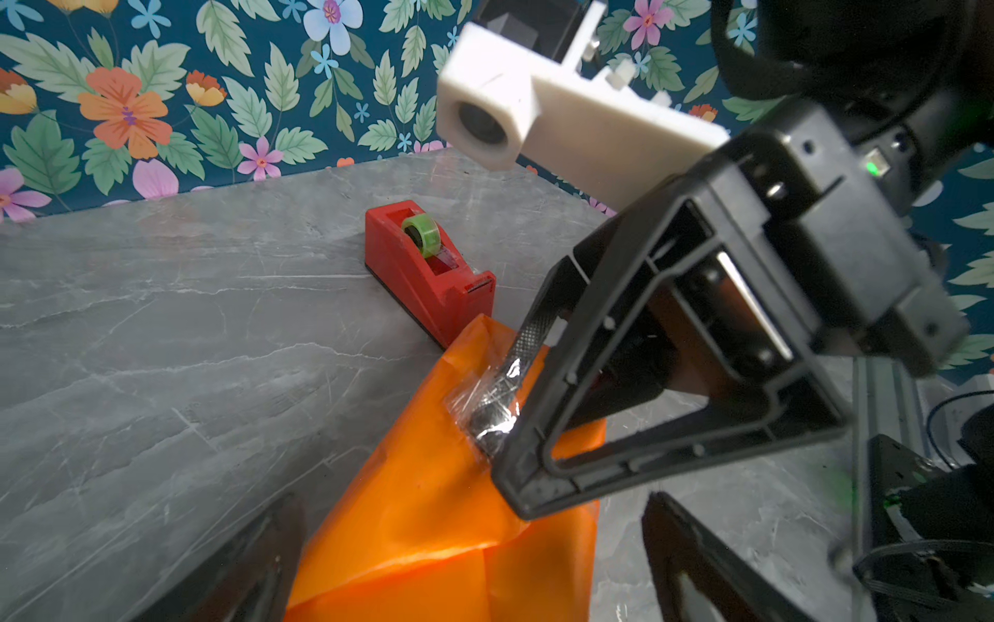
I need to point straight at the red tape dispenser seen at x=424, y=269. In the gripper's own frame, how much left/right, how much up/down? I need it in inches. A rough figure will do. Left by 2 inches / down by 1 inch
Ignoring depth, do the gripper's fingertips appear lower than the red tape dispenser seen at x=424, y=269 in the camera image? Yes
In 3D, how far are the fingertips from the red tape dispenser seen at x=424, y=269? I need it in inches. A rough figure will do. Approximately 10 inches
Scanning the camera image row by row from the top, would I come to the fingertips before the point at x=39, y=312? No
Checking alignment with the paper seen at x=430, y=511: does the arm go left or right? Left
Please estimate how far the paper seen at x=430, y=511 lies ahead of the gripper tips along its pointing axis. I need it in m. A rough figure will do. Approximately 0.01 meters
